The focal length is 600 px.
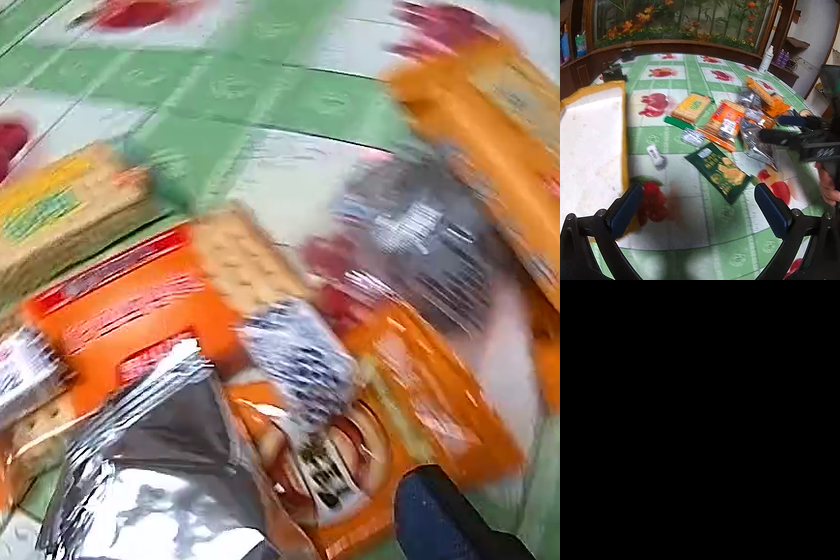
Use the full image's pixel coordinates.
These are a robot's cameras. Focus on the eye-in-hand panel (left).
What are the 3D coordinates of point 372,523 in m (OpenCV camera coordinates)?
(0.028, 0.065, 0.152)

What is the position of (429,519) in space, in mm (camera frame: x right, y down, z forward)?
(29, 43, 101)

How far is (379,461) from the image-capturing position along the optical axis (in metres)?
0.160

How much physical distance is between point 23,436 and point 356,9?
0.319 metres

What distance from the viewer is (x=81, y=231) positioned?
210 mm

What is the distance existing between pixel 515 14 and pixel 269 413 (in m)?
0.325

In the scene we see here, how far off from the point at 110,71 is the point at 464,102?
220mm

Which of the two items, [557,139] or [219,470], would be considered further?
[557,139]

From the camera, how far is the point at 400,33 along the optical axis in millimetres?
330

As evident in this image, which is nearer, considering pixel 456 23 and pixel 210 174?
pixel 210 174

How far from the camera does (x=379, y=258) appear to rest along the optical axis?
0.195 m

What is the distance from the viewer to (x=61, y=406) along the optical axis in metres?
0.163

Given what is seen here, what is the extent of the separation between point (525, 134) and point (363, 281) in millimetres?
75

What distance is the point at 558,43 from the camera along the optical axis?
32.7 cm

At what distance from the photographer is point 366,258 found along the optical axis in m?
0.200

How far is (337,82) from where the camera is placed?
296mm

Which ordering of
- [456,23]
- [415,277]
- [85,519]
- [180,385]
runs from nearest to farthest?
[85,519] → [180,385] → [415,277] → [456,23]
